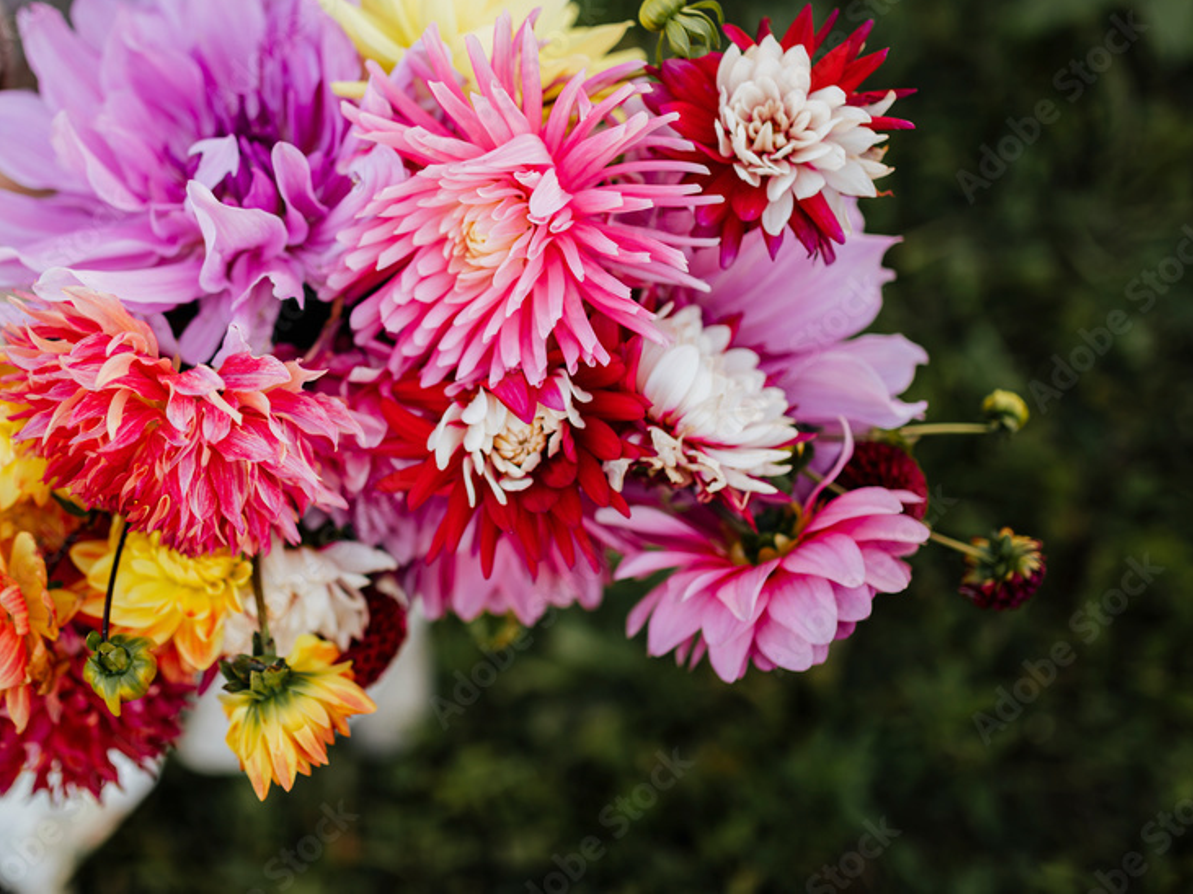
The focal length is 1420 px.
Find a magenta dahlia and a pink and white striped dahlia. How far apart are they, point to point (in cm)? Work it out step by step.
Magenta dahlia: at (175, 146), depth ≈ 46.4 cm
Pink and white striped dahlia: at (508, 214), depth ≈ 40.0 cm
Offset in the image plane ≈ 10.8 cm
Depth offset = 46.4 − 40.0 = 6.4 cm
Straight-line distance = √(offset in the image plane² + depth offset²) = √(10.8² + 6.4²) = 12.6 cm
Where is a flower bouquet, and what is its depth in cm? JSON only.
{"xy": [379, 354], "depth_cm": 44.1}
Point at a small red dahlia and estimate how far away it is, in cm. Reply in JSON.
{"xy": [521, 457], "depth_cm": 41.9}
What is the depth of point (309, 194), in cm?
44.3
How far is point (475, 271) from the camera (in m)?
0.403
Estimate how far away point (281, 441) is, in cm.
40.2
